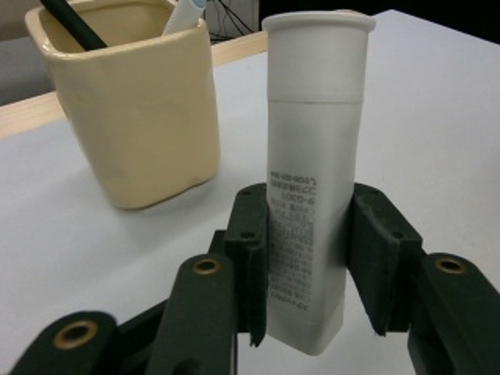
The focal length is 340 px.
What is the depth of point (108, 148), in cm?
19.0
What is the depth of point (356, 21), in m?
0.076
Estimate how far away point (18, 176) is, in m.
0.256
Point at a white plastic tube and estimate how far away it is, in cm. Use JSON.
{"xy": [317, 40], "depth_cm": 7.6}
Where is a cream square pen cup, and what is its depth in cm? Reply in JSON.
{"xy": [134, 87], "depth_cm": 17.2}
